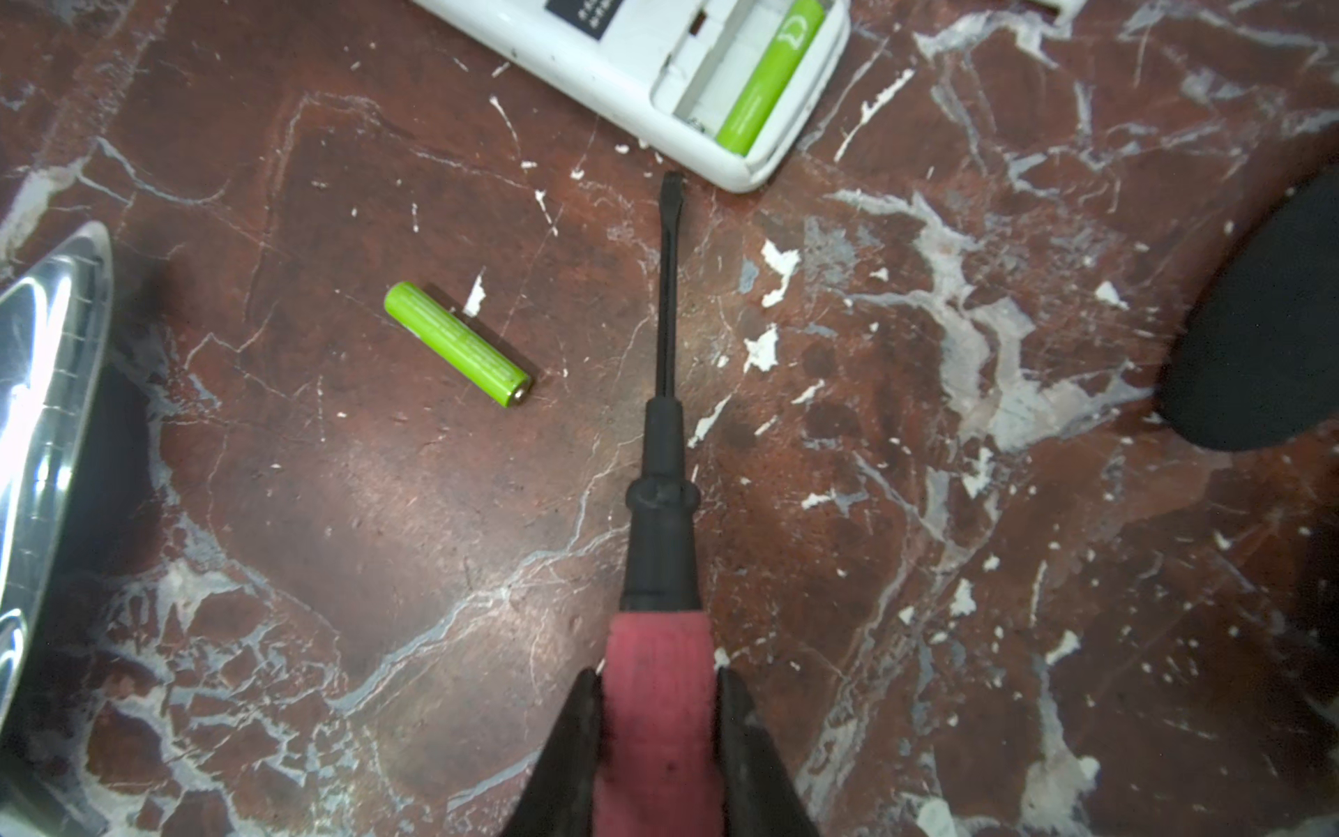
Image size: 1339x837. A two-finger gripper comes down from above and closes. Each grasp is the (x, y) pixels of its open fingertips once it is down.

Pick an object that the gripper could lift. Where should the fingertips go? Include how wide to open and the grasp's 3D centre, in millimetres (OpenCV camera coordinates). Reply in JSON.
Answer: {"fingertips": [[430, 396], [500, 296]], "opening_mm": 33, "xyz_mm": [-53, -20, 133]}

